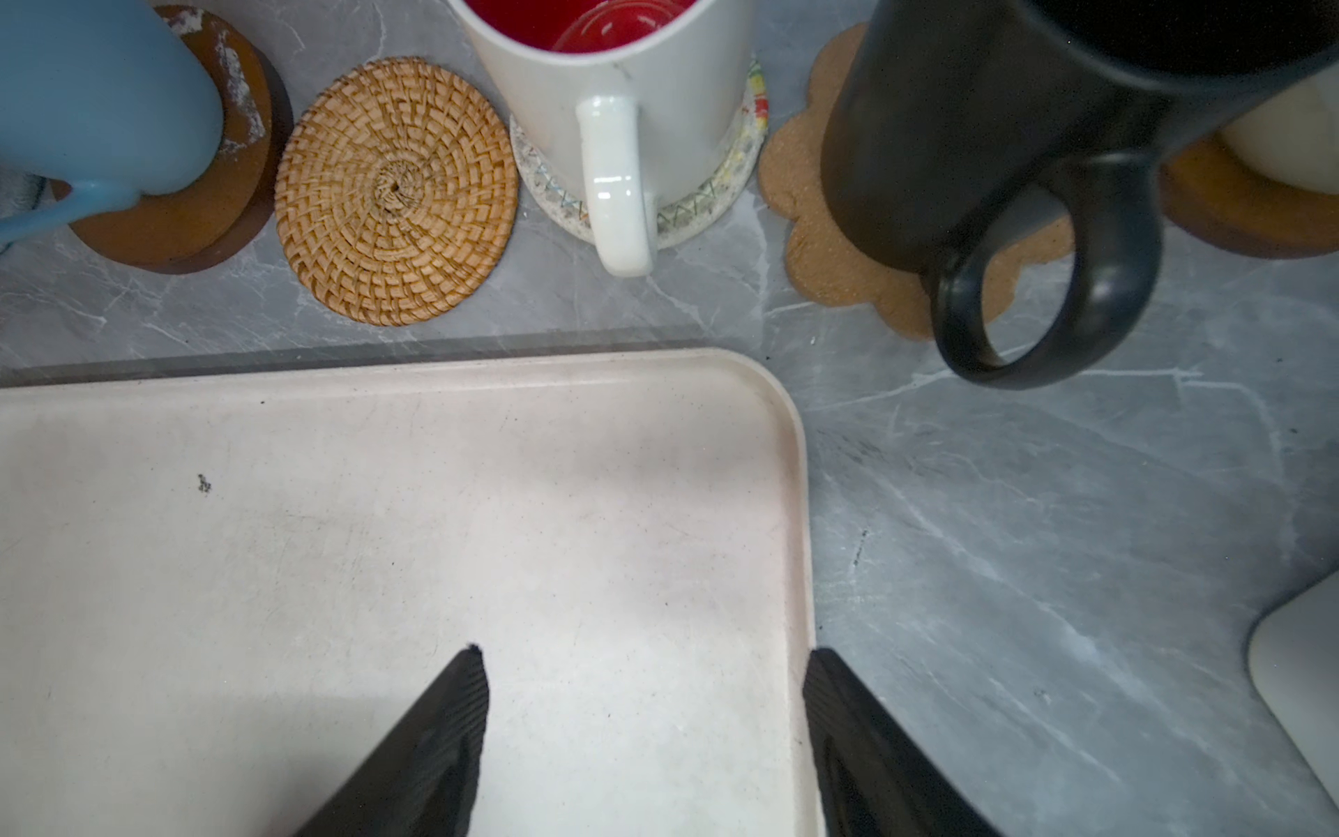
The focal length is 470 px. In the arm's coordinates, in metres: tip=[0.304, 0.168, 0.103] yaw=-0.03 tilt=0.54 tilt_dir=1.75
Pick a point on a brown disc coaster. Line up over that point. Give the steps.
Brown disc coaster: pixel (190, 217)
Going straight down, the gripper lands at: (677, 559)
Error right in the image ≈ -0.208 m
Error up in the image ≈ 0.134 m
Image right, in the arm's axes = (cos(yaw), sin(yaw)) = (cos(-0.03), sin(-0.03)) = (1.000, -0.030)
Image up, in the arm's axes = (-sin(yaw), cos(yaw)) = (0.030, 1.000)
Move = error right * image right + error up * image up = -0.208 * (1.000, -0.030) + 0.134 * (0.030, 1.000) = (-0.204, 0.140) m
New position = tip + move = (0.304, 0.168) + (-0.204, 0.140) = (0.100, 0.308) m
Distance to move = sqrt((-0.204)^2 + 0.140^2) = 0.247 m
Already lined up (within 0.02 m)? 0.247 >= 0.02, so no
